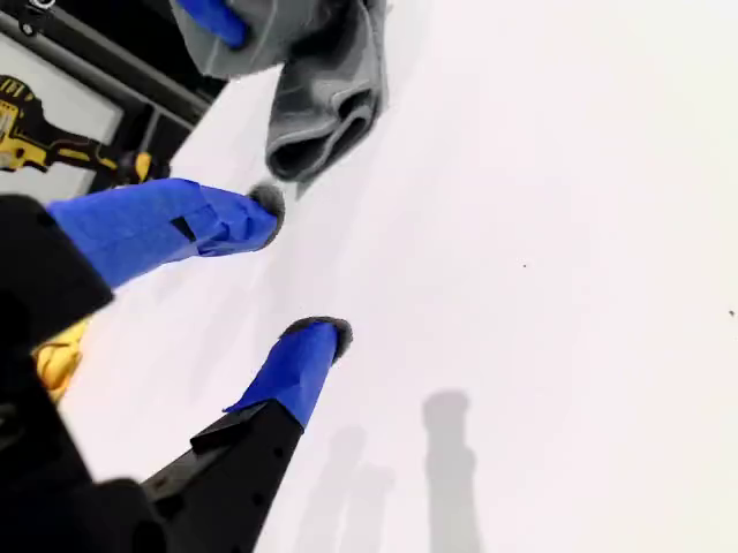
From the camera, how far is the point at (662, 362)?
13.8 cm
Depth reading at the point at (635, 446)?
13.4 cm
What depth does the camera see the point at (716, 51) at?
16.8 cm
